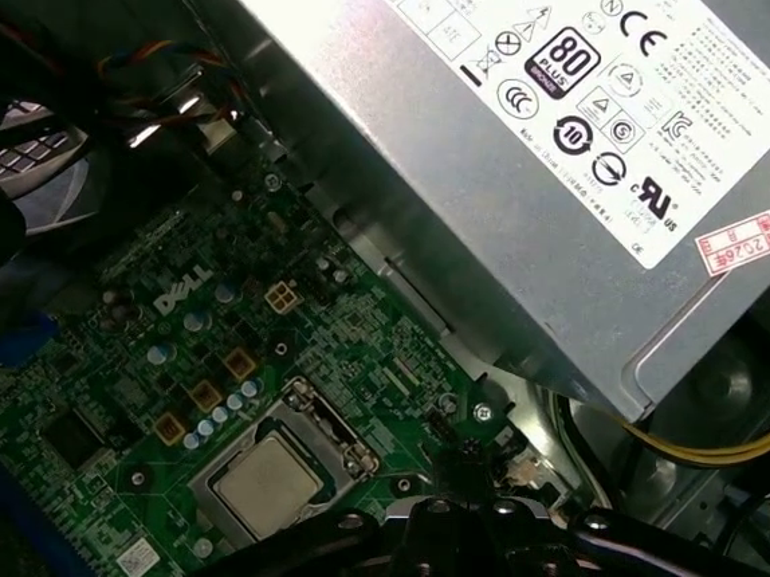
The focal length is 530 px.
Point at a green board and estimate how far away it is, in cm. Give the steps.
Position in the image: (243, 240)
Endpoints: (71, 539), (378, 282)
Size in the image = √((378 − 71)² + (539 − 282)²) = 400 px
Actual size ≈ 15.7 cm
Distance from the camera = focal length × actual size ÷ size in the image = 530 × 15.7 ÷ 400 = 20.8 cm
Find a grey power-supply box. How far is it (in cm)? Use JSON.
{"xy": [604, 121], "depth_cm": 9.1}
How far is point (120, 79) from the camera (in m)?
0.16
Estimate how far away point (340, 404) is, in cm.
22.0
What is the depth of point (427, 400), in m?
0.22
